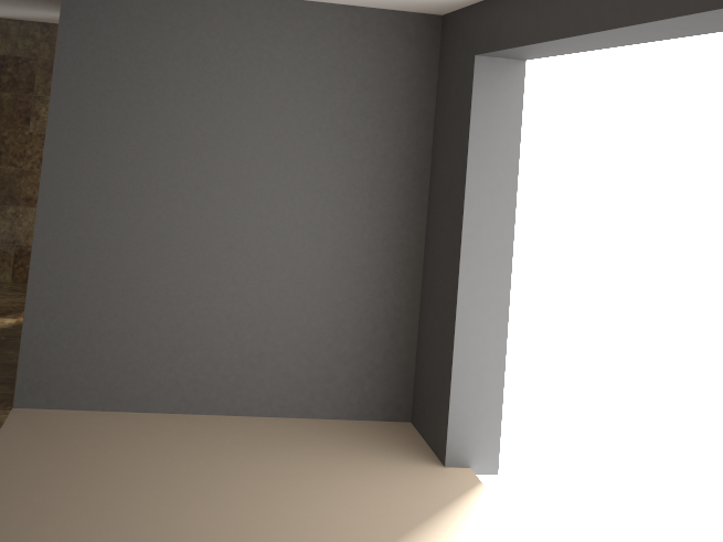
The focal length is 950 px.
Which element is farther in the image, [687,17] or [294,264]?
[294,264]

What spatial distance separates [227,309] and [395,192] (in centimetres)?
123

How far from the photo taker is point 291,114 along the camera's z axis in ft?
19.0

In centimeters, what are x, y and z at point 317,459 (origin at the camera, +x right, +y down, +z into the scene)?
(-23, 95, 542)

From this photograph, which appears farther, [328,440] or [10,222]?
[10,222]

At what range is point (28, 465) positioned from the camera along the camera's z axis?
4.95 meters

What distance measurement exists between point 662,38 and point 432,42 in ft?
7.80

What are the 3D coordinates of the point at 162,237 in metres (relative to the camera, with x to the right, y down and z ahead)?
(-1.17, -0.19, 5.75)

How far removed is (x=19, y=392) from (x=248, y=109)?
205cm

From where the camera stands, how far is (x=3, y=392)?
601 cm

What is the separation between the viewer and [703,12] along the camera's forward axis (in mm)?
2923

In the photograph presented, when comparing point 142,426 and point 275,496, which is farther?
point 142,426

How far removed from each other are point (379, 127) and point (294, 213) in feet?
2.43

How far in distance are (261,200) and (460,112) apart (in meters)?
1.33

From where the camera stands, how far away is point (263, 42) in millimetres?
5676

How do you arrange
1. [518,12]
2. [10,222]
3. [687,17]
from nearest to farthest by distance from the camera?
[687,17] < [518,12] < [10,222]

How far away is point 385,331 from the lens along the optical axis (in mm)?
6101

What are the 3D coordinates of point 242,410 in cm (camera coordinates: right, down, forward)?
(-70, 79, 601)

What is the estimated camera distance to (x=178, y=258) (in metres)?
5.79

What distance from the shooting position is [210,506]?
4.69 meters

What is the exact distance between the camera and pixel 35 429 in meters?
5.44

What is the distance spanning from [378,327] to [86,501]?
209 centimetres

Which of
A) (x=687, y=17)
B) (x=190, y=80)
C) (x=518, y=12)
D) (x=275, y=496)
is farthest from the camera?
(x=190, y=80)
